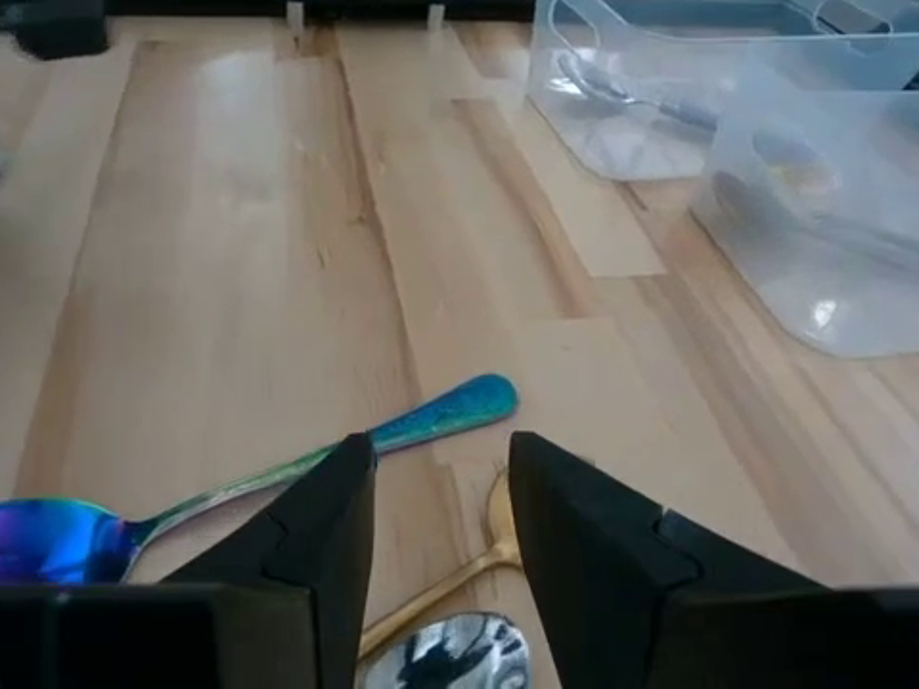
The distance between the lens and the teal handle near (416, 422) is 0.227 m.
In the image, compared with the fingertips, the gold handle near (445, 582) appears lower.
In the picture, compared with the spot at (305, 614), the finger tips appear higher.
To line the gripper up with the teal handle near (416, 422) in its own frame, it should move 0.002 m left and 0.049 m down.
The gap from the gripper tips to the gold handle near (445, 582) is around 0.098 m.
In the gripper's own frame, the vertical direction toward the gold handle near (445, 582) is down.
